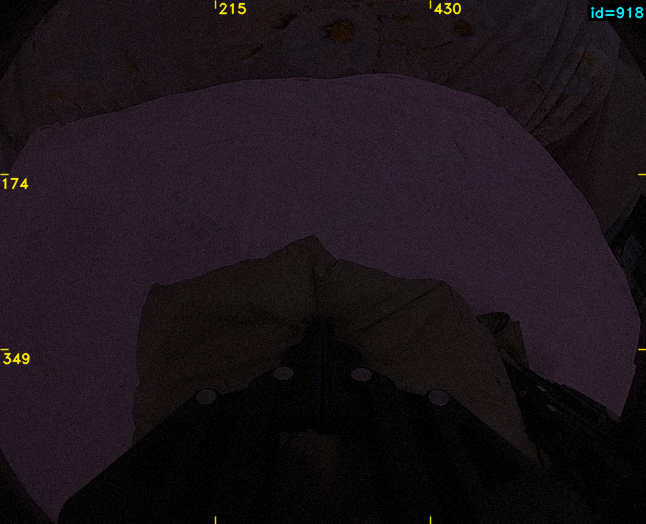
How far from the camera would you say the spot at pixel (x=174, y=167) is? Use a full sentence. The picture puts the spot at pixel (x=174, y=167) at a depth of 27.6 centimetres.
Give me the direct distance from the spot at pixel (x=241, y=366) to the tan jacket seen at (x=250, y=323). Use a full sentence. Measured point to point, the spot at pixel (x=241, y=366) and the tan jacket seen at (x=250, y=323) are 2.6 centimetres apart.
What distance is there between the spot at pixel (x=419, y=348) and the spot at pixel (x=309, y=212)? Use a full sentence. The vector from the spot at pixel (x=419, y=348) to the spot at pixel (x=309, y=212) has a length of 16.9 centimetres.
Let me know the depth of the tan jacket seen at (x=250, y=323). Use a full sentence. The camera's distance to the tan jacket seen at (x=250, y=323) comes out to 12.9 centimetres.
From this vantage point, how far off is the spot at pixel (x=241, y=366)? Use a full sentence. Seen from the camera, the spot at pixel (x=241, y=366) lies at a depth of 10.9 centimetres.
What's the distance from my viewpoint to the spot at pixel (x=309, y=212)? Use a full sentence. From the look of it, the spot at pixel (x=309, y=212) is 24.0 centimetres from the camera.
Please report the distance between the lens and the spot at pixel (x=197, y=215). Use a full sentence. The estimated depth of the spot at pixel (x=197, y=215) from the camera is 22.8 centimetres.
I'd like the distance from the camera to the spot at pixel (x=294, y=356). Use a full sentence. The estimated depth of the spot at pixel (x=294, y=356) from the camera is 9.3 centimetres.
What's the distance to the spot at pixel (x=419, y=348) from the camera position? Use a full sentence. Relative to the camera, the spot at pixel (x=419, y=348) sits at a depth of 11.3 centimetres.
